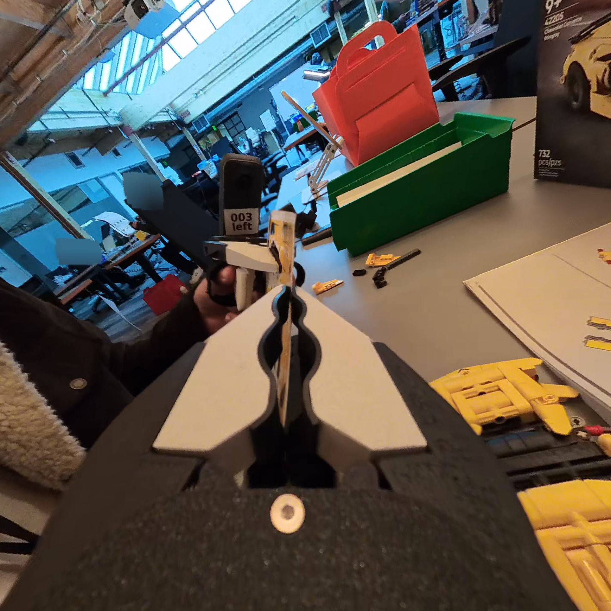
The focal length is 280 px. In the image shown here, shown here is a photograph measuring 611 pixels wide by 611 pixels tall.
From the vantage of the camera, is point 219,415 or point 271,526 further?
point 219,415

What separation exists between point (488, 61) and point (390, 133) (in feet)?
0.95

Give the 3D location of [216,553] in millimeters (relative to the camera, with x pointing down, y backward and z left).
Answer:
(39, -42, 14)

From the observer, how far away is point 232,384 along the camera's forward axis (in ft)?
0.26

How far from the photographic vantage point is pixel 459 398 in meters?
0.22

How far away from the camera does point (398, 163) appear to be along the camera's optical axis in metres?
0.63

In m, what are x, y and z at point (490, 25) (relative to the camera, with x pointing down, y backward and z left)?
(-2.373, -2.615, -1.563)

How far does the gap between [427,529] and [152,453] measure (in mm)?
56

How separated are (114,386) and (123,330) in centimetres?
357.6

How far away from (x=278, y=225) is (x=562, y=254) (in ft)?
1.05

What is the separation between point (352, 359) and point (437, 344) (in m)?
0.26

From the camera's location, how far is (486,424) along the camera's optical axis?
0.639 feet

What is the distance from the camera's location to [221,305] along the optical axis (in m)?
0.30

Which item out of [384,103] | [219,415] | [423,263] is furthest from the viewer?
[384,103]

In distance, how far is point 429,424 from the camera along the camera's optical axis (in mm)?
69

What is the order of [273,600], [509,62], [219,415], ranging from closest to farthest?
1. [273,600]
2. [219,415]
3. [509,62]

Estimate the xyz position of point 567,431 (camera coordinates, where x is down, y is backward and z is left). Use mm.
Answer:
(73, -166, -149)

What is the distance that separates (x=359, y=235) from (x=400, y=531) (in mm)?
507

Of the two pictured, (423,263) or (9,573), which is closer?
(9,573)

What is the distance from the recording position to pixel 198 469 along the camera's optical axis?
0.189 ft

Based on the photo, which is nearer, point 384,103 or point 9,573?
point 9,573

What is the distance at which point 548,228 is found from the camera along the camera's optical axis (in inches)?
14.64

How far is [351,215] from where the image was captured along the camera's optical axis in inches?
19.52
